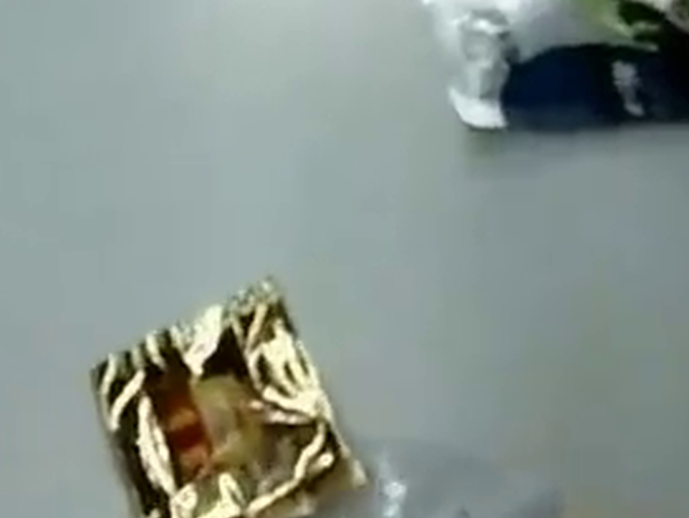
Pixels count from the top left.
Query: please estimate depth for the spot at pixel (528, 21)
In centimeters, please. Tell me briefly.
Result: Roughly 18.7 cm from the viewpoint.
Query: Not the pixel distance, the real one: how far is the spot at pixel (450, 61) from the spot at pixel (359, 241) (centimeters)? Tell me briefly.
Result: Estimated: 7.9 cm.
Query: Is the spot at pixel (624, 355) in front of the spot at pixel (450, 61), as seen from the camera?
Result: Yes
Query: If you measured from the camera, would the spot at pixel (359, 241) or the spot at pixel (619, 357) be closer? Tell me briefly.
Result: It looks like the spot at pixel (619, 357) is nearer.
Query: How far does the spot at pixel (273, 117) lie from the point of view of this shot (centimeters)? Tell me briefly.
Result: 17.8 cm.
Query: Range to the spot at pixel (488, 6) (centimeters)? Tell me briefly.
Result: The depth is 19.4 cm.
